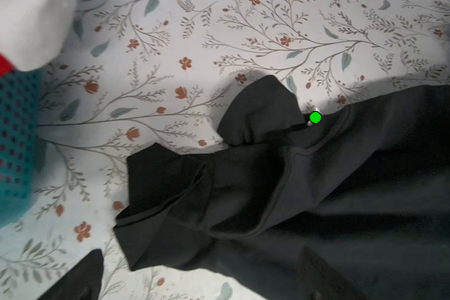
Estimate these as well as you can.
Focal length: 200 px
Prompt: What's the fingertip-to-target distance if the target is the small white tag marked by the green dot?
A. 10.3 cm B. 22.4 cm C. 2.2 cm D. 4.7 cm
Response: B. 22.4 cm

